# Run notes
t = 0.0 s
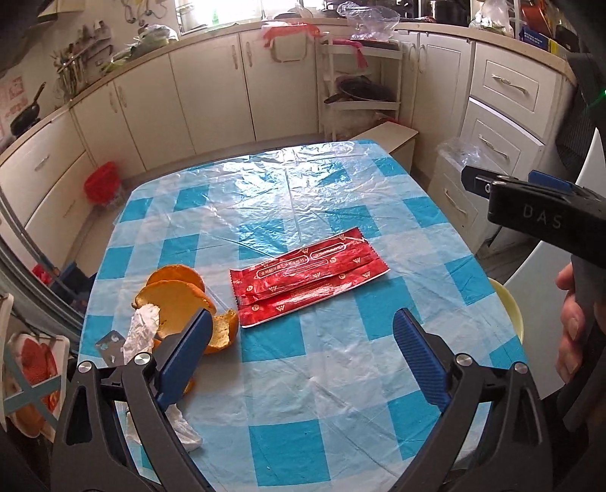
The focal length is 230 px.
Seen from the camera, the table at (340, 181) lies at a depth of 33.4 centimeters.
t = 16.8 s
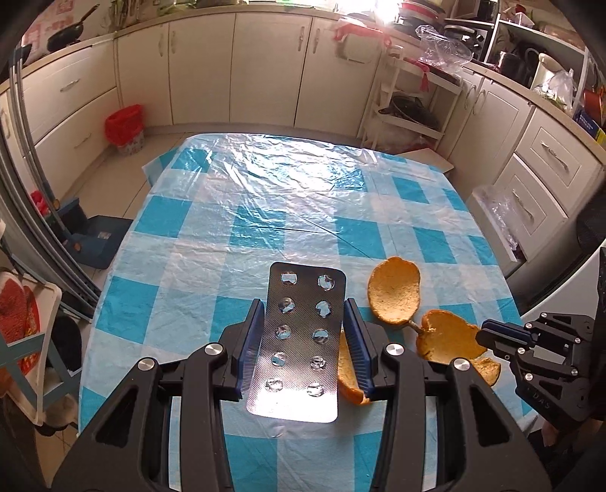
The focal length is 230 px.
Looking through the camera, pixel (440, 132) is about 94.6 centimeters away.
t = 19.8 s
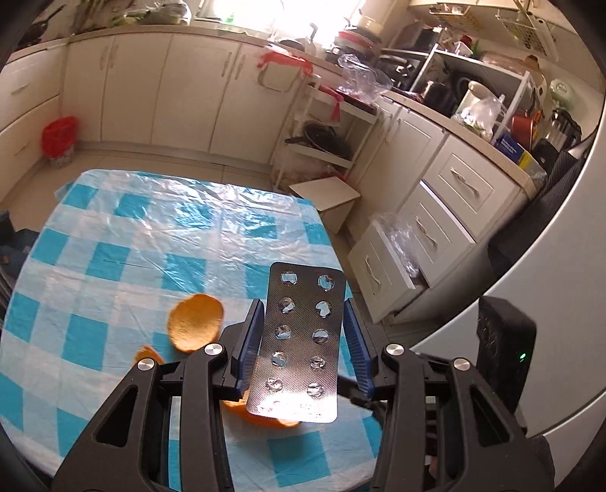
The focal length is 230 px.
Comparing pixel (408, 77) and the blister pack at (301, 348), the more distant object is pixel (408, 77).
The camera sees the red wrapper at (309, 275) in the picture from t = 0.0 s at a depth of 23.1 centimeters.
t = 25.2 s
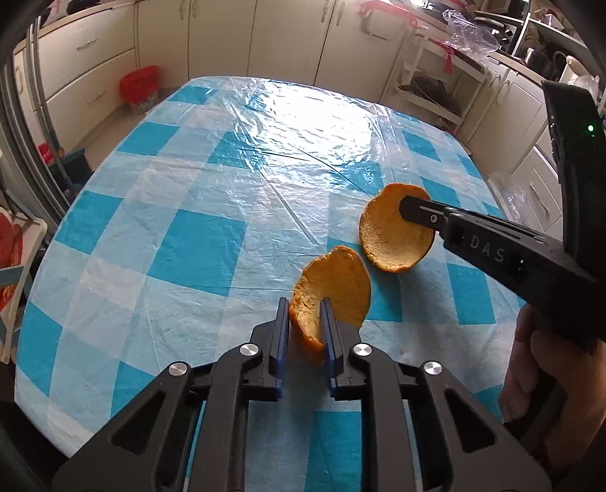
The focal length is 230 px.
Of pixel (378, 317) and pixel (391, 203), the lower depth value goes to pixel (378, 317).
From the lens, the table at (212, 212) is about 15.9 centimeters away.
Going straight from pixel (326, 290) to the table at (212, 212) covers 9.6 centimeters.
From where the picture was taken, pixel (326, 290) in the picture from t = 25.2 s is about 13.0 centimeters away.
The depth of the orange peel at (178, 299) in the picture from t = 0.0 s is 19.5 centimeters.
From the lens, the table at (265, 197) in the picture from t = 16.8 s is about 27.4 centimeters away.
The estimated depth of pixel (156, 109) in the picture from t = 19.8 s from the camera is 92.0 centimeters.
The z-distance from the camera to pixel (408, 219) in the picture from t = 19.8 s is 81.2 centimeters.
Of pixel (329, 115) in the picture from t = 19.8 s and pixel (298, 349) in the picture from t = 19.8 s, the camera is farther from pixel (329, 115) in the picture from t = 19.8 s.
